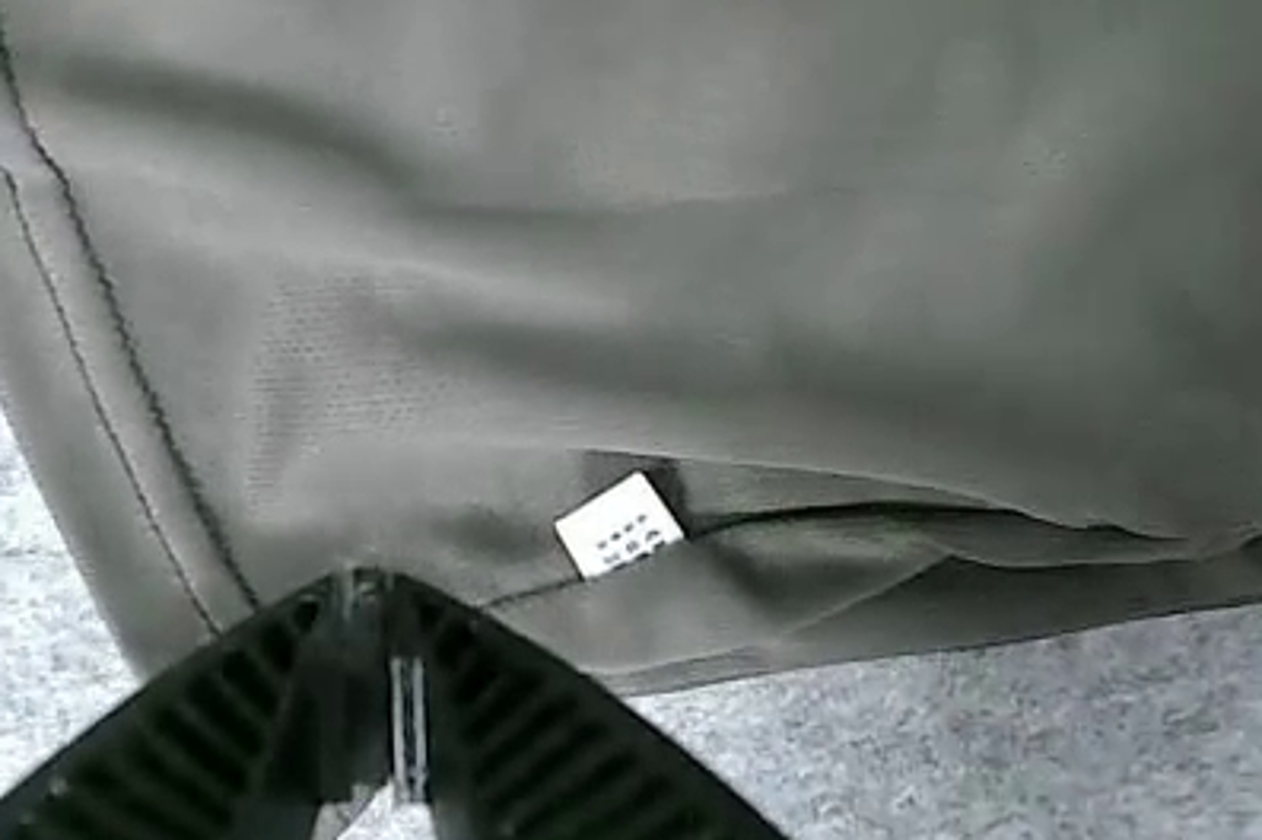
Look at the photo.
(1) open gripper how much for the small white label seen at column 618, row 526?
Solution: approx. 1.5cm
